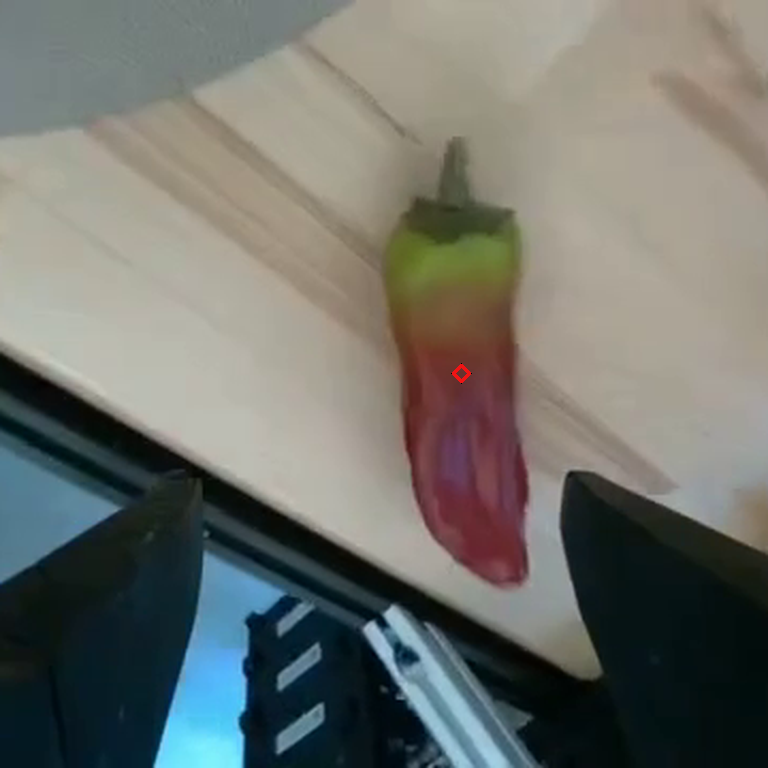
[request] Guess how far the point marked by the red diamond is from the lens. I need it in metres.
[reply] 0.176m
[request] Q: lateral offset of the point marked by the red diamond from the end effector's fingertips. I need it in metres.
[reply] 0.026m right
